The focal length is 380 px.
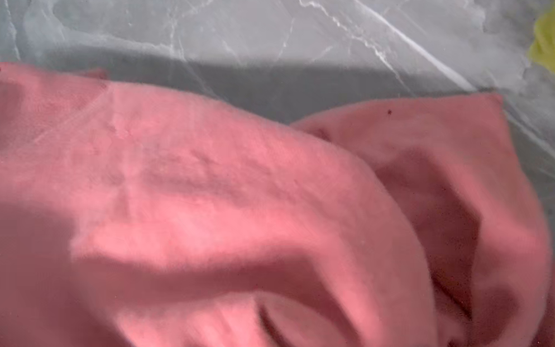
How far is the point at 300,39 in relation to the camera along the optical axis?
248 millimetres

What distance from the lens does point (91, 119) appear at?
0.156m

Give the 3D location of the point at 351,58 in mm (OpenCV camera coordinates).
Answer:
(45, -64, 231)

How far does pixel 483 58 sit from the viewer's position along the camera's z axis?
204 millimetres

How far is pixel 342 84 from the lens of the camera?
22.7 cm

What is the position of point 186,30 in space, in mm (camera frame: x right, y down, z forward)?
(-65, -96, 283)

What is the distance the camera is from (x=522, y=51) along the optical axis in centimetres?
19.9

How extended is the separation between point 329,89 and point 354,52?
26 mm

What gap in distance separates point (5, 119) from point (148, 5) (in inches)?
6.78

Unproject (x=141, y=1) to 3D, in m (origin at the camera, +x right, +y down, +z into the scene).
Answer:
(-0.106, -0.125, 0.309)

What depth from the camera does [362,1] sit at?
0.792 ft

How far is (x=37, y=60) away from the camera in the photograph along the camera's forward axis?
32.8 cm

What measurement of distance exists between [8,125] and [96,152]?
0.174 feet

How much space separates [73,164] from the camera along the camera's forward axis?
0.460 feet

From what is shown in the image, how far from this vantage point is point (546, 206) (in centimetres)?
17.0
